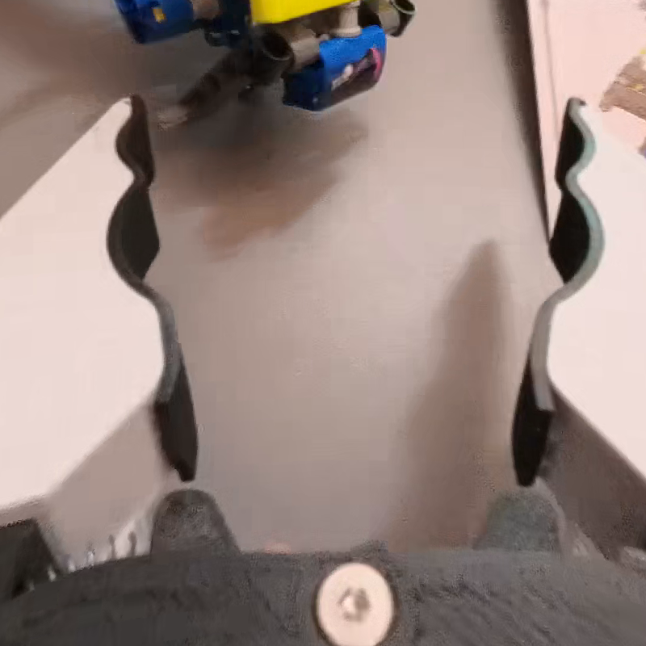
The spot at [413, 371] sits 17.2 centimeters from the camera.
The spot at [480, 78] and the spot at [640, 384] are 14.6 centimeters apart.
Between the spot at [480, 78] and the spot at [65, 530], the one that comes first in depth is the spot at [65, 530].
